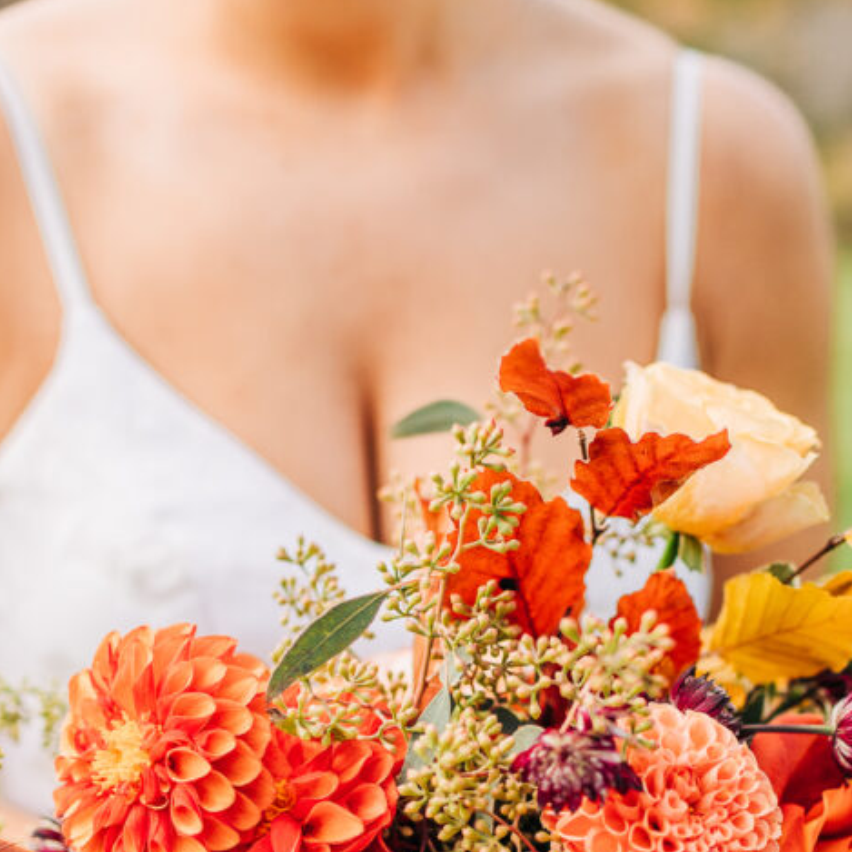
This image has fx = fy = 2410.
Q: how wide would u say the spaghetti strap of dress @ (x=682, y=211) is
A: 13 millimeters
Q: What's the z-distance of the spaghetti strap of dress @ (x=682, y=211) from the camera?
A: 1048 millimeters
